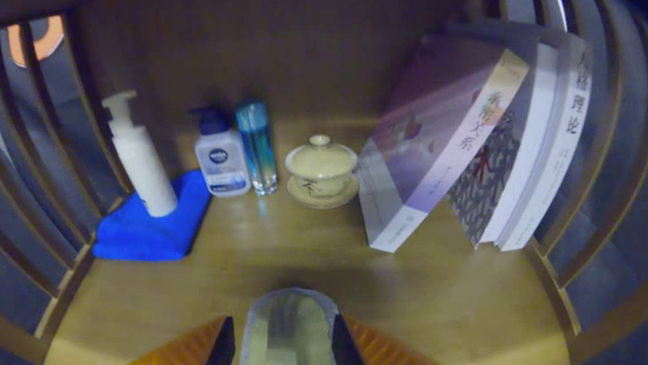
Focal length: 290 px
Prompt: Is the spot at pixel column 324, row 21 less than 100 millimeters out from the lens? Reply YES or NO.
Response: NO

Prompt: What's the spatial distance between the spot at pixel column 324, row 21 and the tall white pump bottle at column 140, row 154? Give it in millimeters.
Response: 266 millimeters

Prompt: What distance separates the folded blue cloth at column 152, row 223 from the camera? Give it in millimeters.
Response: 284 millimeters

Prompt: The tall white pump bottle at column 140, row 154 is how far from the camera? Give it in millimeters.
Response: 275 millimeters

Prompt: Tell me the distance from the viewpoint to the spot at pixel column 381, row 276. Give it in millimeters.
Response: 242 millimeters

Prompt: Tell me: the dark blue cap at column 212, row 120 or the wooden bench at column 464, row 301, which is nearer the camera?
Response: The wooden bench

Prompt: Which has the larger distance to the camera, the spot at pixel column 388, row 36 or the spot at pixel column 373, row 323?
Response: The spot at pixel column 388, row 36

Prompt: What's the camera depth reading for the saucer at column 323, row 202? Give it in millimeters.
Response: 318 millimeters

